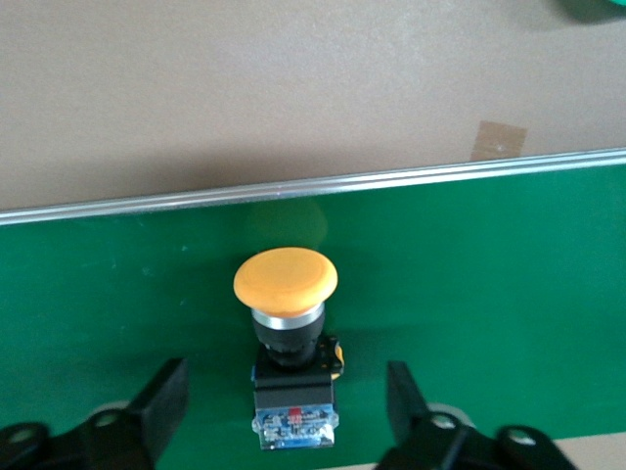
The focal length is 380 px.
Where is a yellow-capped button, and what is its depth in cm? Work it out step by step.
Location: (281, 283)
Edges: (234, 282), (336, 282)
Size in the image = 336 - 234 = 102 px
True size: about 4.0 cm
Distance from the camera = focal length * true size / size in the image = 380 * 4.0 / 102 = 14.9 cm
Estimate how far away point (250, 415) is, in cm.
18.7
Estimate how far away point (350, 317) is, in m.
0.174
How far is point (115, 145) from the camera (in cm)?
20.9
